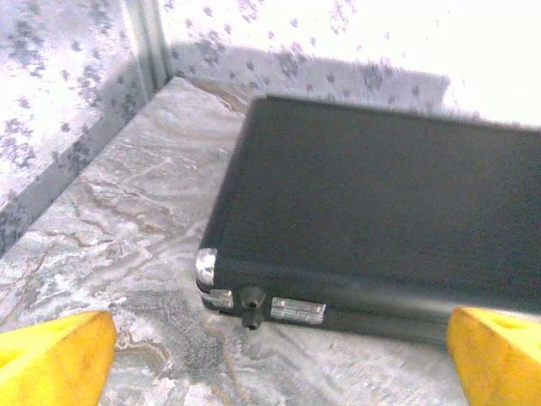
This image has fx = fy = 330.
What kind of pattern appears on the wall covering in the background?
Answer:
The wall covering has a floral pattern in a purplish-grey shade on a pale background.
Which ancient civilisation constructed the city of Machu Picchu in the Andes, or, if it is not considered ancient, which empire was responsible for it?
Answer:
Machu Picchu was constructed by the Inca Empire in the fifteenth century.
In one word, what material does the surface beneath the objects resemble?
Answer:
Marble
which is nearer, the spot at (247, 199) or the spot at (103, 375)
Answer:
the spot at (103, 375)
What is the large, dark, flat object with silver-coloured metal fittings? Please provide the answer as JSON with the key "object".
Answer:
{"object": "black case"}
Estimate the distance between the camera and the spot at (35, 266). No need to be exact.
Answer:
26 centimetres
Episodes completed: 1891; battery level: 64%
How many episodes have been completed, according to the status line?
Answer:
A total of 1891 episodes have been completed.
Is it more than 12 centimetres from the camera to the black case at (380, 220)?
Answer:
yes
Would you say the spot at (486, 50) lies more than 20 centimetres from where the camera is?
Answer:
yes
